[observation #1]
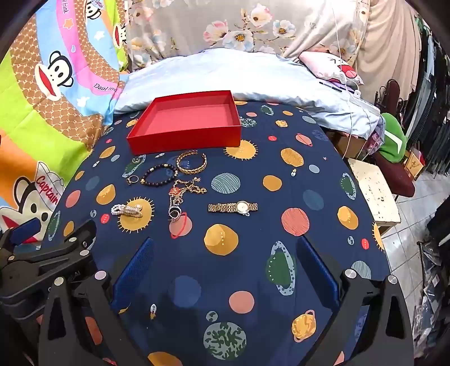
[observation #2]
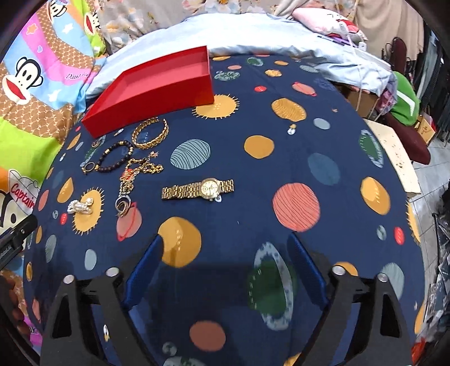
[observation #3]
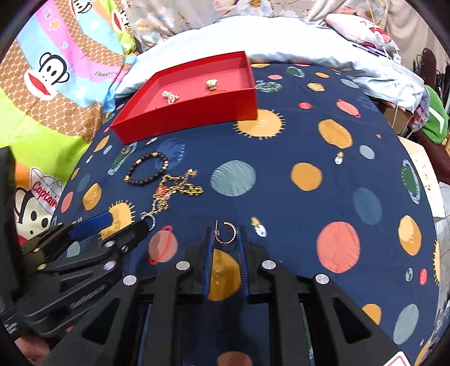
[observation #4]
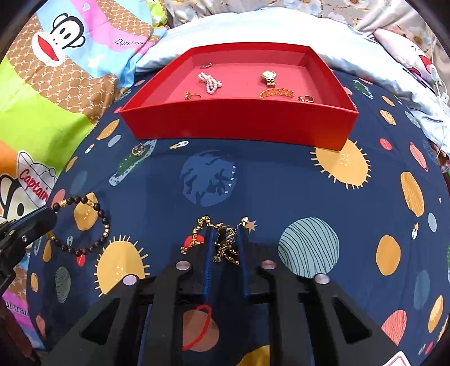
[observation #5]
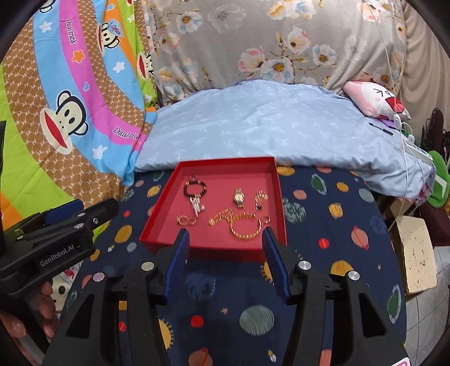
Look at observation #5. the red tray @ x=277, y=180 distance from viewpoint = 34.3 cm
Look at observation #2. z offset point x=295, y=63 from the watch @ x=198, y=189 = 16.4 cm
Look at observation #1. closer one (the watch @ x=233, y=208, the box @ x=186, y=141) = The watch
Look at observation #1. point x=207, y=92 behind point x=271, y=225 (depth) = 22.9 cm
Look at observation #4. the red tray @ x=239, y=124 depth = 15.2 cm
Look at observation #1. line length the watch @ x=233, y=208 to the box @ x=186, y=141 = 17.3 cm
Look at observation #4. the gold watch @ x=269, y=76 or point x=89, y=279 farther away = The gold watch @ x=269, y=76
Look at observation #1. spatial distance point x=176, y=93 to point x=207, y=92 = 12.1 cm
